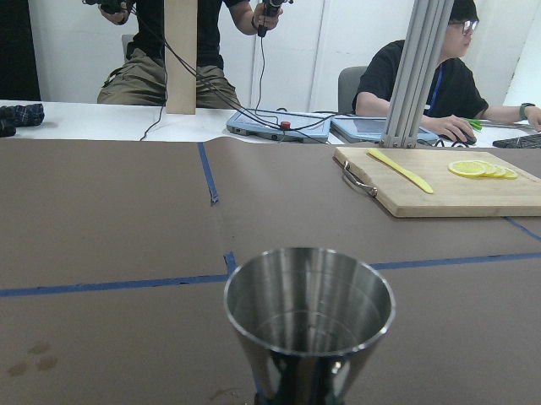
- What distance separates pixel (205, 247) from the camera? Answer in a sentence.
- That's 0.413 m.
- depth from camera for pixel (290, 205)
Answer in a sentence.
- It's about 0.523 m away.
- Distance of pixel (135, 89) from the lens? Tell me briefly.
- 1.412 m, roughly.
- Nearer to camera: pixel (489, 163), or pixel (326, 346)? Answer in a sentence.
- The closer one is pixel (326, 346).
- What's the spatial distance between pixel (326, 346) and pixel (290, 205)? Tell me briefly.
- Roughly 0.328 m in a straight line.
